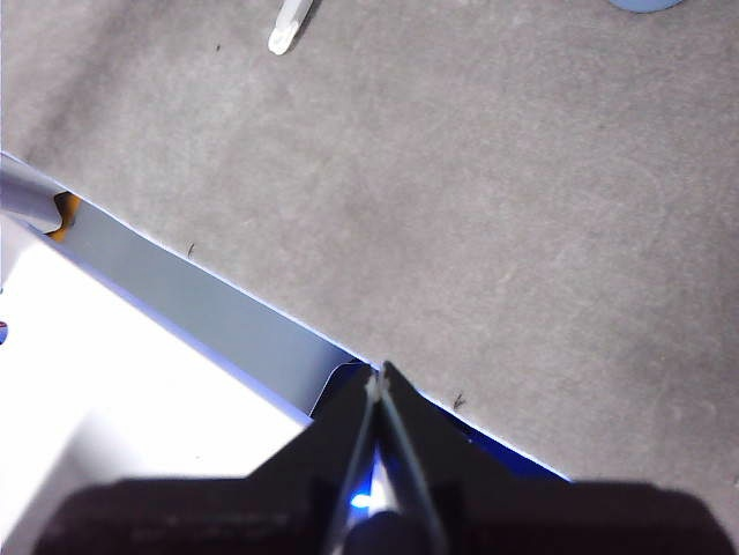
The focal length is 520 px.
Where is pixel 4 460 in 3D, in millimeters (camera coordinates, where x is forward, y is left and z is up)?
(415, 300, -148)

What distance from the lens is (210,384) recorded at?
0.350m

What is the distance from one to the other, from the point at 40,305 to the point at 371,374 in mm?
414

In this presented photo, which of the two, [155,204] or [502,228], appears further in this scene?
[155,204]

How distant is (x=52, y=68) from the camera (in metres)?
0.484

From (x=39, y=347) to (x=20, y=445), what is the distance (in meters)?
0.078

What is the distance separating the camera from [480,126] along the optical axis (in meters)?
0.305

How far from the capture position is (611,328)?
258 mm

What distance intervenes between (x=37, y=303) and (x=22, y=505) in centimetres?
15.8

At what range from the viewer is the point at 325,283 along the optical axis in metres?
0.328

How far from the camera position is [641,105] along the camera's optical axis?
27.2 centimetres

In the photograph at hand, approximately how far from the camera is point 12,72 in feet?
1.679

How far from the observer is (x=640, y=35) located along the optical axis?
0.278 metres

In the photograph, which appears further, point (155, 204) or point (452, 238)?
point (155, 204)

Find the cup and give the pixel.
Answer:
[647, 4]

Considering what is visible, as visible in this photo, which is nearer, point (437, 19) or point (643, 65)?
point (643, 65)

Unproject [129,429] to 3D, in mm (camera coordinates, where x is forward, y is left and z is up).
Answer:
(369, 175, -108)

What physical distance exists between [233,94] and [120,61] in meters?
0.136
